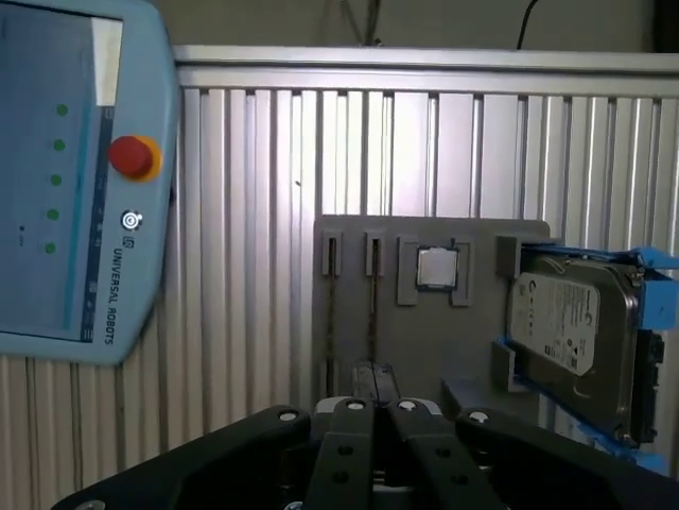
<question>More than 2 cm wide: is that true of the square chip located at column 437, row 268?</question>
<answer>Yes</answer>
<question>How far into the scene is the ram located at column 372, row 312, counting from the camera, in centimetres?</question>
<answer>36.5 cm</answer>
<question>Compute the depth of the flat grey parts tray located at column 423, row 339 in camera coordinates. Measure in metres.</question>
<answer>0.371 m</answer>
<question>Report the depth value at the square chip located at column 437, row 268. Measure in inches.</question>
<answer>14.0 in</answer>
